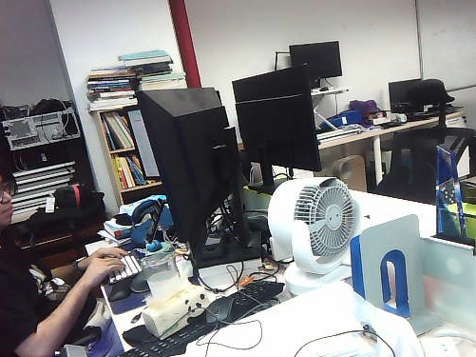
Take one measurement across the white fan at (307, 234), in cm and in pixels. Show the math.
True span ≈ 22.7 cm
Opposite edges: (272, 240), (357, 226)
Span in the image = √((357 − 272)² + (240 − 226)²) = 86 px
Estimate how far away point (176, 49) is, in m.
3.172
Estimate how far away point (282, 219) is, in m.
1.052
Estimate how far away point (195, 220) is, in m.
1.089
